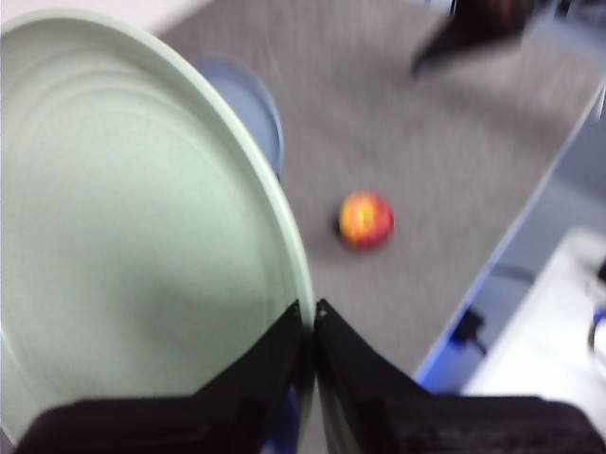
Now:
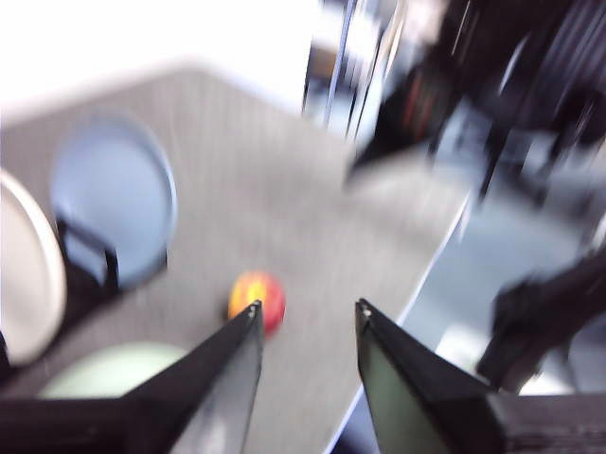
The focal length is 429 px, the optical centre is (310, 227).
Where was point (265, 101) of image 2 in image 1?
out of view
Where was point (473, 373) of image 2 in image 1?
[598, 274]
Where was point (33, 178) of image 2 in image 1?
hidden
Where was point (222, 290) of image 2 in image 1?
[333, 207]
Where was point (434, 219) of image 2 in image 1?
[565, 101]
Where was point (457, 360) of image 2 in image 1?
[580, 261]
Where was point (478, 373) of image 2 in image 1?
[603, 275]
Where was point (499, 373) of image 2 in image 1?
out of view
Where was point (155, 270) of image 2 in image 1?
hidden
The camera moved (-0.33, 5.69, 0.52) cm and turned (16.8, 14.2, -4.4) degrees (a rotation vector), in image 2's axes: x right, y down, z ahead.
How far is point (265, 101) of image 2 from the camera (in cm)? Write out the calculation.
Same point in image 1: out of view, so can't triangulate
Depth ≈ 97.7 cm
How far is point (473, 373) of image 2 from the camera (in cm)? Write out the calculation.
Same point in image 1: (598, 274)
Lens distortion: small
Corrected for the turn = (598, 274) rotated by (-16.8, -14.2, 4.4) degrees = (470, 413)
Shift in y = 413 − 373 = 40 px
Pixels from centre = 413 − 227 = 186 px
Depth = (focal length × move down − pixels from centre × move ahead) ÷ shift = (429 × 5.69 − 186 × 0.52) ÷ 40 = (2441.01 − 96.72) ÷ 40 = 2344.29 ÷ 40 = 58.6 cm
